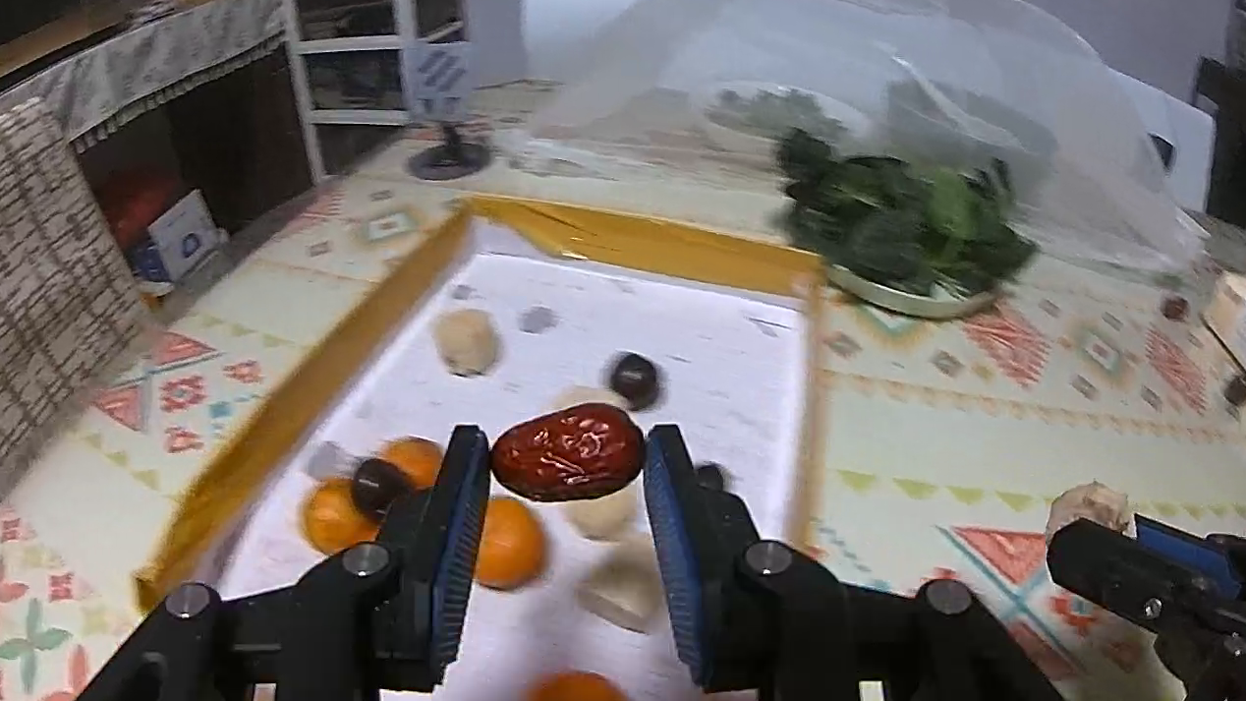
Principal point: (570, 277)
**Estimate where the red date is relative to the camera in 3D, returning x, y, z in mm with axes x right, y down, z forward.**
[4, 32, 115]

